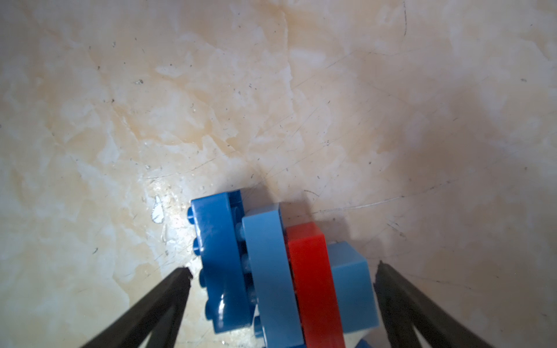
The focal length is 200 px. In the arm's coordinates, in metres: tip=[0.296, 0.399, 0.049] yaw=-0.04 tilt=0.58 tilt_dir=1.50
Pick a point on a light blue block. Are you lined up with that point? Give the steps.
Light blue block: pixel (349, 264)
Going straight down, the gripper lands at: (281, 280)
Error right in the image ~ 0.036 m
Error up in the image ~ 0.006 m
Image right, in the arm's axes = (cos(yaw), sin(yaw)) = (cos(-0.04), sin(-0.04)) = (0.999, -0.040)
Image up, in the arm's axes = (-sin(yaw), cos(yaw)) = (0.040, 0.999)
Move = error right * image right + error up * image up = 0.036 * (0.999, -0.040) + 0.006 * (0.040, 0.999) = (0.036, 0.005) m
Target = tip + move = (0.296, 0.399) + (0.036, 0.005) = (0.332, 0.404) m
Distance to move = sqrt(0.036**2 + 0.005**2) = 0.036 m
Lined up (within 0.02 m)? 0.036 >= 0.02, so no
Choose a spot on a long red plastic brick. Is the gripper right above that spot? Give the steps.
Long red plastic brick: pixel (314, 285)
Going straight down, the gripper lands at: (281, 280)
Error right in the image ~ 0.017 m
Error up in the image ~ -0.002 m
Image right, in the arm's axes = (cos(yaw), sin(yaw)) = (cos(-0.04), sin(-0.04)) = (0.999, -0.040)
Image up, in the arm's axes = (-sin(yaw), cos(yaw)) = (0.040, 0.999)
Move = error right * image right + error up * image up = 0.017 * (0.999, -0.040) + (-0.002) * (0.040, 0.999) = (0.017, -0.003) m
Target = tip + move = (0.296, 0.399) + (0.017, -0.003) = (0.313, 0.396) m
Distance to move = sqrt(0.017**2 + (-0.003)**2) = 0.017 m
Lined up (within 0.02 m)? 0.017 < 0.02, so yes
